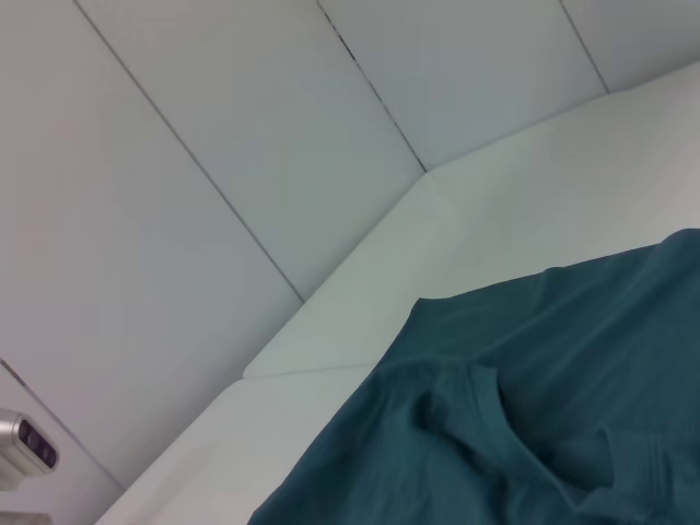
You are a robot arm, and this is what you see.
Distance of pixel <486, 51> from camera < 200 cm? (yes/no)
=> Yes.
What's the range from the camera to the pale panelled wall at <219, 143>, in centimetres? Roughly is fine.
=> 107 cm.
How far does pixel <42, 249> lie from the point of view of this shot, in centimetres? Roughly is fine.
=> 91 cm.
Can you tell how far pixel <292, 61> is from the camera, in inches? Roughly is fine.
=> 46 in.
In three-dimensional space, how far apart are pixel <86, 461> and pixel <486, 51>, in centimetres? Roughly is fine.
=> 87 cm.
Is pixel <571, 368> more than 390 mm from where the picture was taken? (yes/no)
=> Yes.
